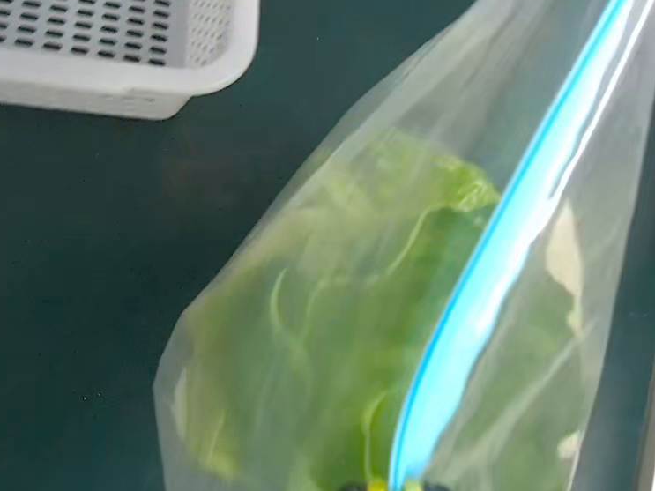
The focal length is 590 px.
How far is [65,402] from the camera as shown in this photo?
339 millimetres

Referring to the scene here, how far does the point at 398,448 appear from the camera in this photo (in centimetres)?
7.3

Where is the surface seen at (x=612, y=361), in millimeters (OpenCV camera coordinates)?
(213, 80, 428)

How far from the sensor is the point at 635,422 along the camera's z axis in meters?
0.42

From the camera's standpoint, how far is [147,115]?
389mm

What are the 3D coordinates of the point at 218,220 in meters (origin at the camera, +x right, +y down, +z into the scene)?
(-0.067, -0.016, 0.387)

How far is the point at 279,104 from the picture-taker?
0.42 meters

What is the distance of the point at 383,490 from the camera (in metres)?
0.08

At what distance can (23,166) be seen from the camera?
368 mm

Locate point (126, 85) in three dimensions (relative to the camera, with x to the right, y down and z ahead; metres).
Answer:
(-0.095, -0.073, 0.292)

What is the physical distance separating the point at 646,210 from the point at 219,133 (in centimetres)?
35.5

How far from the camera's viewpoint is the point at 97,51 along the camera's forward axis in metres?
0.39

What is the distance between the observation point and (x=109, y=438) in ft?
1.11
